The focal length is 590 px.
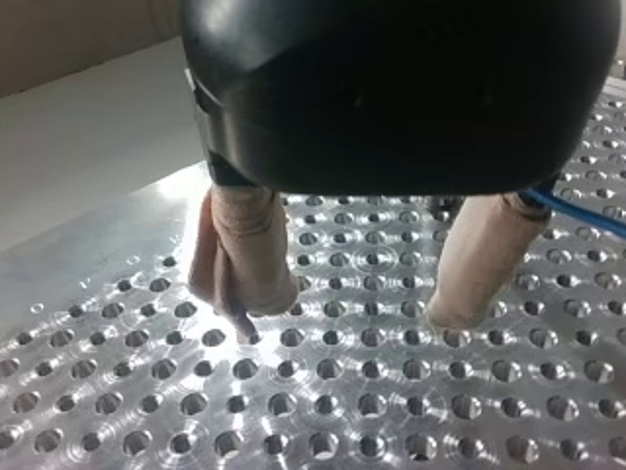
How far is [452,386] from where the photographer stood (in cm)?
18.6

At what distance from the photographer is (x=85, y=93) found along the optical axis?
7.414 feet

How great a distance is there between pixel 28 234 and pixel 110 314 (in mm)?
1480

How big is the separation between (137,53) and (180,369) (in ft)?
8.401

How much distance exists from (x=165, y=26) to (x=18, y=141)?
91.9 centimetres

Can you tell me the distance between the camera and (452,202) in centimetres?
26.2

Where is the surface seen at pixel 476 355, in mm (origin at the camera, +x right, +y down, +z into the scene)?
(54, 40, 195)

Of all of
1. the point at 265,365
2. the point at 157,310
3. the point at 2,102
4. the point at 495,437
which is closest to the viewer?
the point at 495,437

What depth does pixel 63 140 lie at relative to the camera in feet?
6.465

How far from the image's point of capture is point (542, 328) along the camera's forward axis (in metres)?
0.201

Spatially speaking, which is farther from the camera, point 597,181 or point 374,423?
point 597,181

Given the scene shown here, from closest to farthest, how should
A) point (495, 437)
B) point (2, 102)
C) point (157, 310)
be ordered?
point (495, 437) → point (157, 310) → point (2, 102)

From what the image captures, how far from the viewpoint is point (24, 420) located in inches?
7.60

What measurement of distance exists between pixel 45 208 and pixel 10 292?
1529 millimetres

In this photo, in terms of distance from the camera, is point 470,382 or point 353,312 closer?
point 470,382

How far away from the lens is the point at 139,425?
7.35 inches

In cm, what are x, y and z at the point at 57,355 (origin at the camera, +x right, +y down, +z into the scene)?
(-9.1, 4.3, 21.4)

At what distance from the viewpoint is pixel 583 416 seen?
0.566 ft

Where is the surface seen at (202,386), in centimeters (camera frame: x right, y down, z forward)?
(-3.6, 5.0, 19.6)

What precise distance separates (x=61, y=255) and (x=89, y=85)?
225.8 centimetres

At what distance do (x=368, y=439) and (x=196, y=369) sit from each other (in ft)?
0.213

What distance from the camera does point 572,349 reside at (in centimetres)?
19.2

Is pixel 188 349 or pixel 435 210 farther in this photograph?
pixel 435 210
